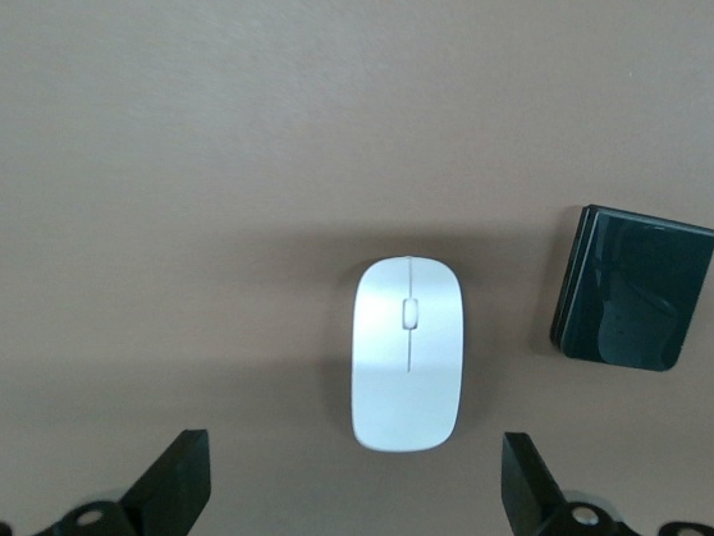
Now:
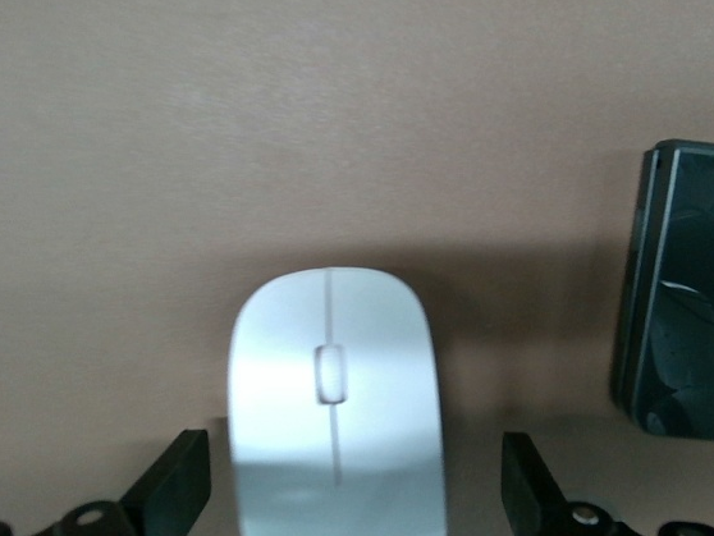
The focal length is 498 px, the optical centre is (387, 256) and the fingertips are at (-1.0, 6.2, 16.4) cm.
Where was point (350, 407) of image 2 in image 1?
[418, 331]
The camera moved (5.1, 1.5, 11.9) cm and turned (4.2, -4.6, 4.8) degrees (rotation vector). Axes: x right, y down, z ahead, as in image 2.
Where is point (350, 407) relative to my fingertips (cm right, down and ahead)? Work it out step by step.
Match in image 1: (418, 331)
Lens distortion: small
Corrected for the turn = (418, 331) rotated by (-4.2, 4.6, -4.8) degrees = (467, 365)
Disparity in x = 467 - 350 = 117 px
Pixels from centre = 467 - 387 = 80 px
Depth = (focal length * move right - pixels from centre * move ahead) / disparity = (498 * 5.1 - 80 * 11.9) / 117 = (2539.8 - 952) / 117 = 1587.8 / 117 = 13.6 cm
Right of the camera = (x - centre x) * depth / focal length = (350 - 387) * 13.6 / 498 = -1.0 cm
Down from the camera = (y - centre y) * depth / focal length = (407 - 256) * 13.6 / 498 = 4.1 cm
Offset = (right, down, depth) - fingertips = (-1.0, 4.1, 13.6) - (-1.0, 6.2, 16.4) = (0.0, -2.1, -2.8) cm
Between the fingers? no
